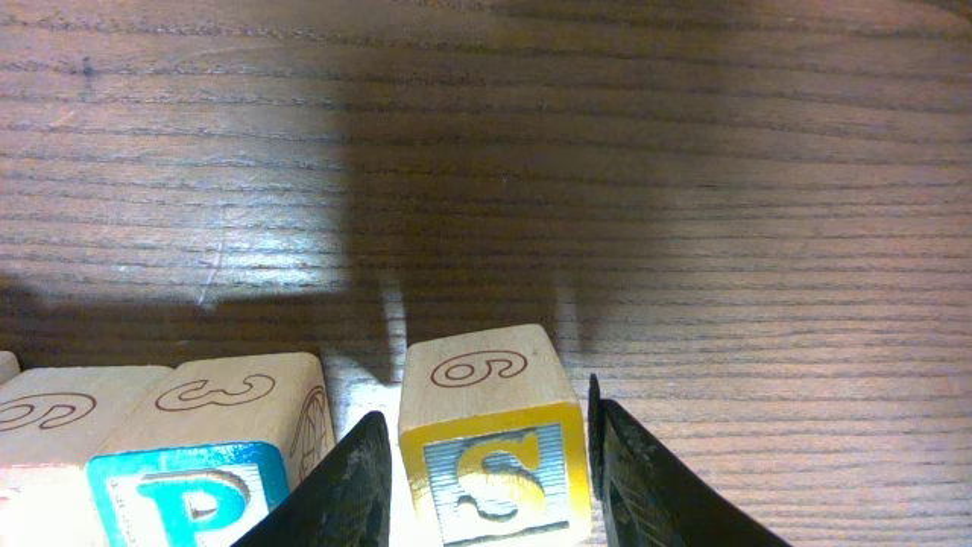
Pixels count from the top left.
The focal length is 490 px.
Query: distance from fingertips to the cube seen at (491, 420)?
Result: The cube seen at (491, 420) sits 2.1 cm from the gripper's fingertips.
